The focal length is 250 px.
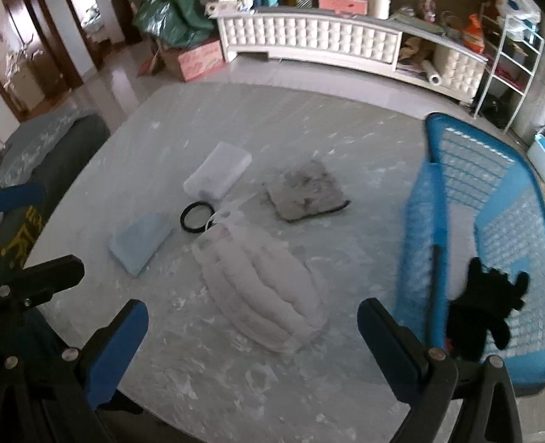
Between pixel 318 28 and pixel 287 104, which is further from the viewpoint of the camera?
pixel 318 28

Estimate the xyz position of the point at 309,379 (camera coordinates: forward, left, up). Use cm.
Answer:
(21.3, -4.0, -15.9)

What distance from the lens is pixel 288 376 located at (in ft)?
0.708

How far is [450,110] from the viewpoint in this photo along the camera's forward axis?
1.136 meters

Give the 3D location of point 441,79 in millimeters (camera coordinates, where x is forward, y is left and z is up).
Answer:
(1091, -1060, 882)

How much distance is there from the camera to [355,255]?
0.281 meters

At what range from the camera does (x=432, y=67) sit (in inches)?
44.77

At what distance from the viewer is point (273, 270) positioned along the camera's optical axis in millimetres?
277

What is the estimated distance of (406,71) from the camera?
119.0 centimetres

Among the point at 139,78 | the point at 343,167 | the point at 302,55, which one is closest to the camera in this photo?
the point at 343,167

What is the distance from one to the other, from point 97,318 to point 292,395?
0.855 feet

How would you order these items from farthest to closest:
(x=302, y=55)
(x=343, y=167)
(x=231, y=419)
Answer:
(x=302, y=55)
(x=343, y=167)
(x=231, y=419)

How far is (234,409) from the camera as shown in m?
0.199

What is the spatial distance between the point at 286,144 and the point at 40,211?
653 mm

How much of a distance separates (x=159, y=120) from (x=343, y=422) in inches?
23.11

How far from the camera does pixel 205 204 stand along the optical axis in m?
0.330

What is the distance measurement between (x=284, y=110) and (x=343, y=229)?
10.28 inches

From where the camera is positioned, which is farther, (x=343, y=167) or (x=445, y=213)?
(x=343, y=167)

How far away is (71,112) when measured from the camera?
0.580 metres

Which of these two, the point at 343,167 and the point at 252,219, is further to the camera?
the point at 343,167

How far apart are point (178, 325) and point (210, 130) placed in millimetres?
330

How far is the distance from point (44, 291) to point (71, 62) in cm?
299.0

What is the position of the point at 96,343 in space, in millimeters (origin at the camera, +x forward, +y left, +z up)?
(63, 61, -42)
